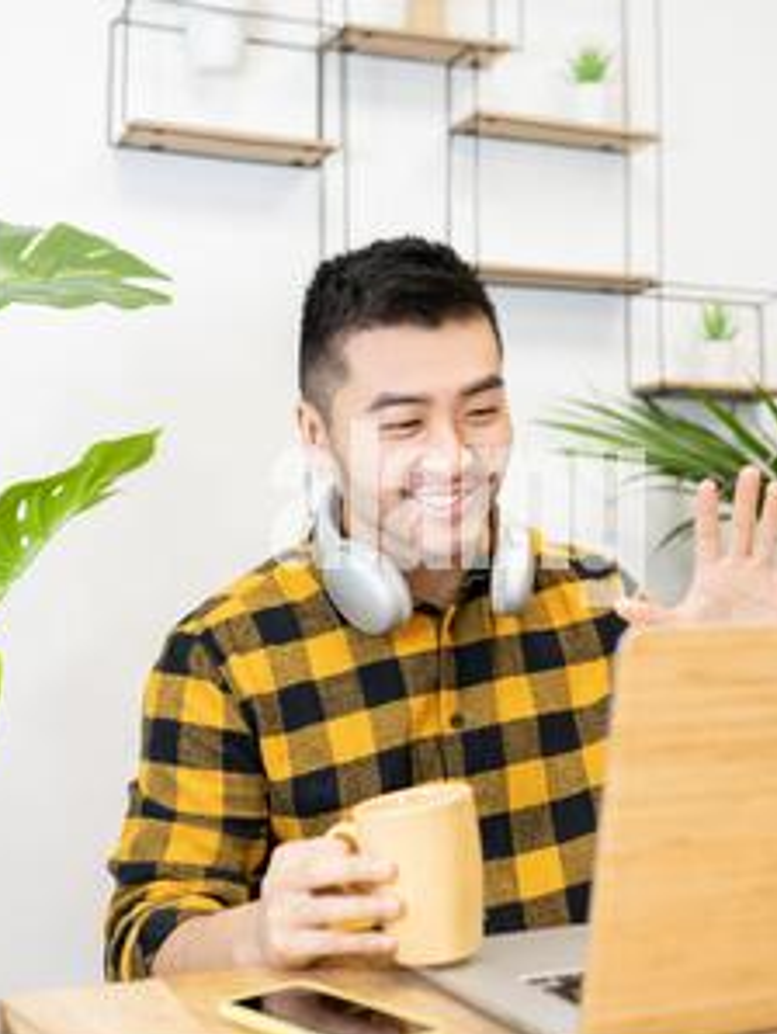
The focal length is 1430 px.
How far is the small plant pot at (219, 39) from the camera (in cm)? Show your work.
Edge pixels: (184, 41), (247, 41)
True size ≈ 10.0 cm
Size in the image = 247 - 184 = 63 px
Distance from the camera = focal length * true size / size in the image = 1430 * 10.0 / 63 = 227.0 cm
